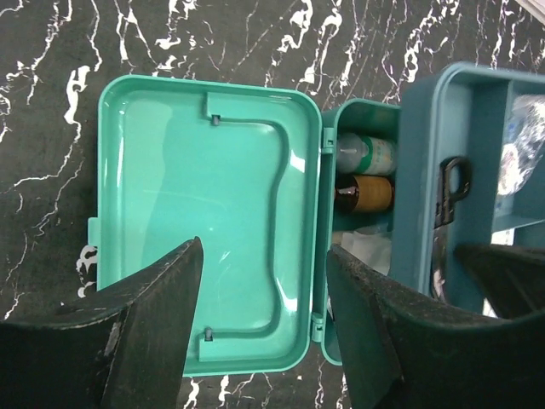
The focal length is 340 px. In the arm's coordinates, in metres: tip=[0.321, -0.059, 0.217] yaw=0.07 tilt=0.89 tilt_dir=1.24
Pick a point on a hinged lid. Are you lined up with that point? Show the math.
Hinged lid: pixel (210, 161)
Spot straight below the gripper: (197, 221)
Gap right in the image ≈ 0.009 m
Gap up in the image ≈ 0.045 m
Image right, in the arm's axes = (cos(yaw), sin(yaw)) = (cos(0.07), sin(0.07)) = (0.998, 0.070)
Image up, in the arm's axes = (-sin(yaw), cos(yaw)) = (-0.070, 0.998)
Move = gap right * image right + gap up * image up = 0.009 * (0.998, 0.070) + 0.045 * (-0.070, 0.998) = (0.006, 0.046) m
New position = tip + move = (0.321, -0.059) + (0.006, 0.046) = (0.327, -0.013) m
Length of the move = sqrt(0.006^2 + 0.046^2) = 0.046 m
Lined up (within 0.02 m)? 0.046 >= 0.02, so no
